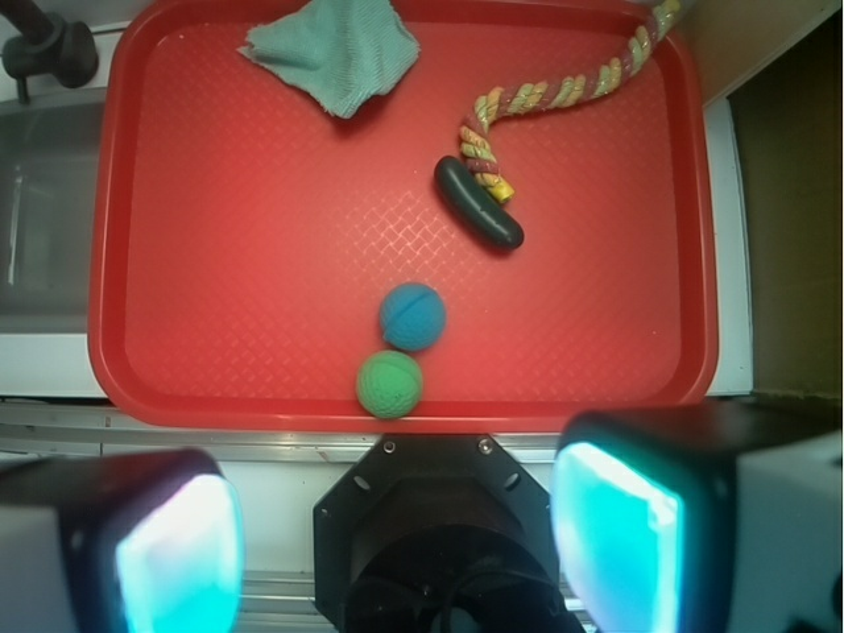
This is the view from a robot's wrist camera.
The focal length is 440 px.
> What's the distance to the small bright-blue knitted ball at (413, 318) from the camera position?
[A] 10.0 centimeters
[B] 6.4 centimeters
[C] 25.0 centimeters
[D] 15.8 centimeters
[C]
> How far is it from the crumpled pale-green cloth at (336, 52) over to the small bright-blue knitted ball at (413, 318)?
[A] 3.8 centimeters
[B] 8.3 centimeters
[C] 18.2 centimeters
[C]
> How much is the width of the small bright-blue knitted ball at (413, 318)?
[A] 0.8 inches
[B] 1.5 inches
[B]
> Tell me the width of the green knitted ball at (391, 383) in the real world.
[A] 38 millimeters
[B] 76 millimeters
[A]
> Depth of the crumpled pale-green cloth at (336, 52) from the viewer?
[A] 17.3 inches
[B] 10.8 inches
[B]
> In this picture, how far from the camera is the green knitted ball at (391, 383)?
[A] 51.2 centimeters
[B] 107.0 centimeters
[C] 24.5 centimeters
[C]
